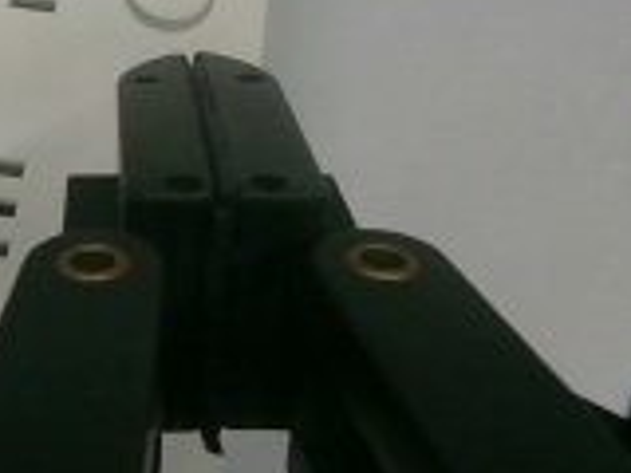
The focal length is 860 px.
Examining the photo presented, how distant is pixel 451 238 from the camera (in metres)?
0.177

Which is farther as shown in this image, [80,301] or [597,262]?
[597,262]

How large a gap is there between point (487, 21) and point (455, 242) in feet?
0.169

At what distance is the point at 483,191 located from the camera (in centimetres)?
18.2

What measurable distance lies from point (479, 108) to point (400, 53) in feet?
0.065

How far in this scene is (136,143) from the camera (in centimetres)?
9.0

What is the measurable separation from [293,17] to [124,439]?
0.141m

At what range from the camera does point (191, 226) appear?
0.082 meters

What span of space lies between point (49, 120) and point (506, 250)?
9.3 centimetres

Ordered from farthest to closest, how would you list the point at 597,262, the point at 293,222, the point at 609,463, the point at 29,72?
the point at 597,262
the point at 29,72
the point at 293,222
the point at 609,463

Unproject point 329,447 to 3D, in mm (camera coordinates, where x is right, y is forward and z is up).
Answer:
(1, 78, -18)

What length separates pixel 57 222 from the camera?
130 millimetres

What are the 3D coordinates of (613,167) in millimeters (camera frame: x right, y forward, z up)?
(59, 190, 15)

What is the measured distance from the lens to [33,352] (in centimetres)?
6.3

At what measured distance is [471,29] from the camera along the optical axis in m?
0.193

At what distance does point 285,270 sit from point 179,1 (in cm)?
7.7

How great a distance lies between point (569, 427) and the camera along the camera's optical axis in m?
0.063

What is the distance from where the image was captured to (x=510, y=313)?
0.576 ft

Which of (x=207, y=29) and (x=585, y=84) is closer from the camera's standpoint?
(x=207, y=29)

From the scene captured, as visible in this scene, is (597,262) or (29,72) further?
(597,262)

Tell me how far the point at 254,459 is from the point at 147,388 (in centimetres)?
9.9

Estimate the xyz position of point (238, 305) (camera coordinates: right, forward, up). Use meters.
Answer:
(-0.008, 0.085, -0.007)

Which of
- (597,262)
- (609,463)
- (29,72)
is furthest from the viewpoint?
(597,262)
